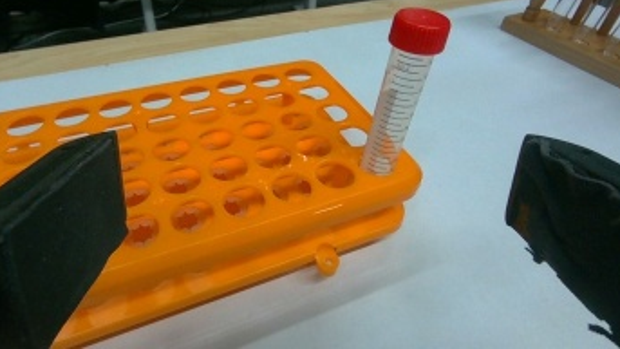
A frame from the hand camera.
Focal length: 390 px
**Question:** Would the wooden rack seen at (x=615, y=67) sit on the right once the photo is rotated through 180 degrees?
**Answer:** no

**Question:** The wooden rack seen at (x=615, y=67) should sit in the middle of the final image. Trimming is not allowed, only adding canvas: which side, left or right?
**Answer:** right

